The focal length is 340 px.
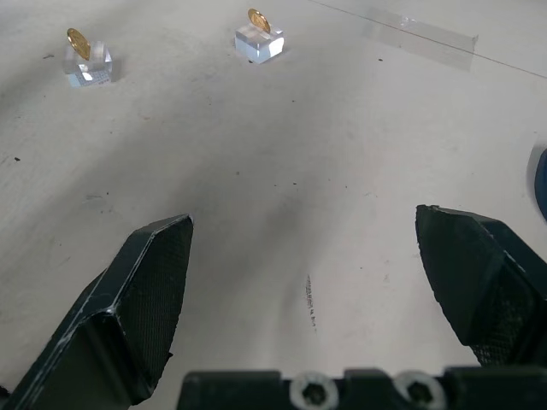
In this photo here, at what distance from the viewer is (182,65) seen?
270 millimetres

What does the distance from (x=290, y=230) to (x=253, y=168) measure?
0.05 meters

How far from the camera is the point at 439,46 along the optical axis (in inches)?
12.16

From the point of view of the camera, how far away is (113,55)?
0.886 ft

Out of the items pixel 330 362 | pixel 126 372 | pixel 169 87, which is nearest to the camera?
pixel 126 372

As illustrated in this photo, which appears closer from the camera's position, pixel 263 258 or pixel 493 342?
pixel 493 342

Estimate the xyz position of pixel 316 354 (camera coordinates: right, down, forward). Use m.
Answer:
(0.022, 0.071, 0.157)

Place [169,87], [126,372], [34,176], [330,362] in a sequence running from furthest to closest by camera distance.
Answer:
[169,87], [34,176], [330,362], [126,372]

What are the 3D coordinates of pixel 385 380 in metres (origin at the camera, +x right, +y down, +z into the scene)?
(0.019, 0.030, 0.055)

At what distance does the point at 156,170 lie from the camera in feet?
0.69

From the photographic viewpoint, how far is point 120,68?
261 millimetres

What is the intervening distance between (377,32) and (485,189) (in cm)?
18.6

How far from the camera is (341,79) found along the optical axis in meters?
0.27

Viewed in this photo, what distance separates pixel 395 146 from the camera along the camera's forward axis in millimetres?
234

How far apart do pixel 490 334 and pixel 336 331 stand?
102 millimetres

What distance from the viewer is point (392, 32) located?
0.32 m

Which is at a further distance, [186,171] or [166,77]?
[166,77]

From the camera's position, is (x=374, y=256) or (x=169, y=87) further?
(x=169, y=87)

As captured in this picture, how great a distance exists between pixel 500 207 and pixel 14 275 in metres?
0.28

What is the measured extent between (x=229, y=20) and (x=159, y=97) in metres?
0.12

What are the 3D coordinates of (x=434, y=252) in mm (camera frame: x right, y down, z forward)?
(44, 13, 88)

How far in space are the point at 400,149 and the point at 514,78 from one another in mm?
150

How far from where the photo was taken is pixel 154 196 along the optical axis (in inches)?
7.89
